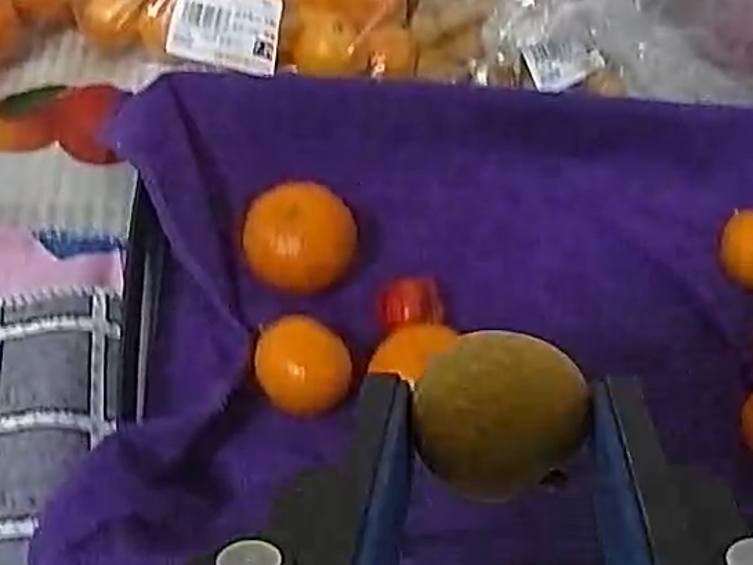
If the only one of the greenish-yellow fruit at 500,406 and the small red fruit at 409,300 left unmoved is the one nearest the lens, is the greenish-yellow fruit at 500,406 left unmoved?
yes
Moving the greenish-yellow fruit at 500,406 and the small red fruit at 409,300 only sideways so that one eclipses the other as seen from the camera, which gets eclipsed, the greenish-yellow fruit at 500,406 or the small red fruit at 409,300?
the small red fruit
